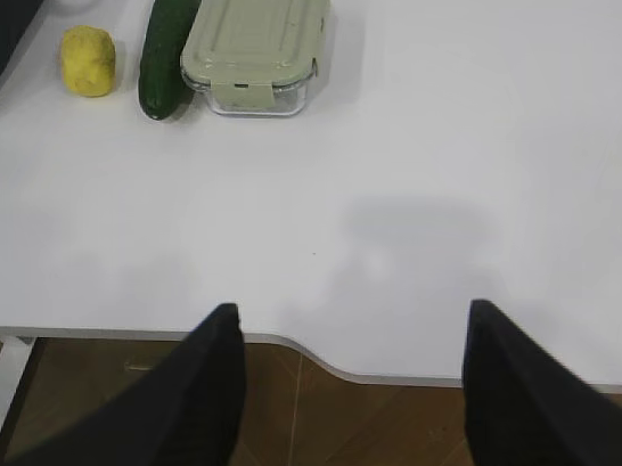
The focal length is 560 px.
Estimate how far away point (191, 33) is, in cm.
44.6
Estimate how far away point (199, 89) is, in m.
0.435
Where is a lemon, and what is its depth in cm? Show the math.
Position in the image: (87, 60)
Endpoints: (88, 26), (88, 97)
Apparent size = 97 − 26 = 71 px
Physical size ≈ 5.8 cm
Distance = focal length × physical size / apparent size = 560 × 5.8 / 71 = 45.7 cm
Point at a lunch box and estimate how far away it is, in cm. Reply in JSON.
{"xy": [259, 39], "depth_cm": 43.2}
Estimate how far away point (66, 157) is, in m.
0.442
